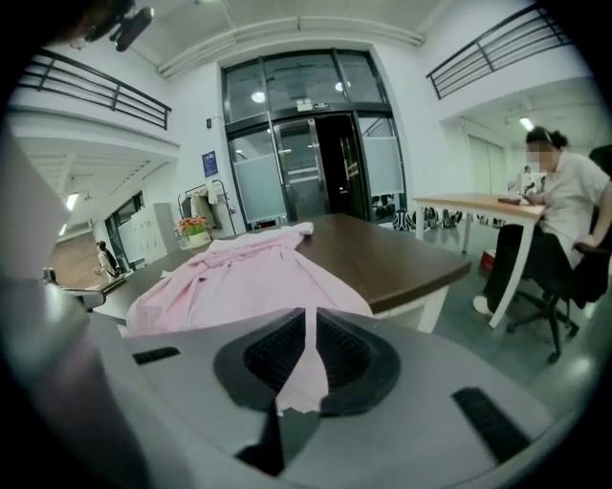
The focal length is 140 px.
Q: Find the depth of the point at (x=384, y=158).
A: 102.2 inches.
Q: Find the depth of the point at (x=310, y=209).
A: 111.0 inches.
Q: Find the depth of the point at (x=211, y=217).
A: 87.3 inches.
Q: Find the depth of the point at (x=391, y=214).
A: 120.8 inches.
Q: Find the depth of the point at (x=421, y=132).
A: 82.9 inches.
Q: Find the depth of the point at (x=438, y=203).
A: 34.1 inches.
